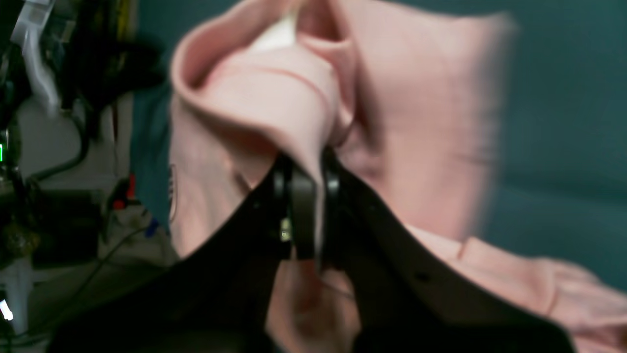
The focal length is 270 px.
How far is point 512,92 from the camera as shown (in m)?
0.117

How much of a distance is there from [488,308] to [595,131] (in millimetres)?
100

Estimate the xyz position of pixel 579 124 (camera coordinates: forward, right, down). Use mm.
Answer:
(102, 103, -20)

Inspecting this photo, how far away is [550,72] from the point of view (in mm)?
108

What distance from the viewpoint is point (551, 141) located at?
10.8 centimetres

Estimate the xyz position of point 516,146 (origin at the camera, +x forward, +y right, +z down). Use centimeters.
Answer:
(11.6, 8.8, -1.3)

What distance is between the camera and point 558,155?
0.351 feet

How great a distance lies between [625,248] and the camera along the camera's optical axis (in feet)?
0.309

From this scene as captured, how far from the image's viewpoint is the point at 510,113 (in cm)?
11.8

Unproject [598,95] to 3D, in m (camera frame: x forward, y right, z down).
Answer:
(0.099, 0.107, -0.030)

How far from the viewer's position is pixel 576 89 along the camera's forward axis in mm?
103

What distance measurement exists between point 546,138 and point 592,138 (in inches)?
0.54

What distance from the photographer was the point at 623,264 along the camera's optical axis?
0.310ft

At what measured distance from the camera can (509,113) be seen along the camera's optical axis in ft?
0.386
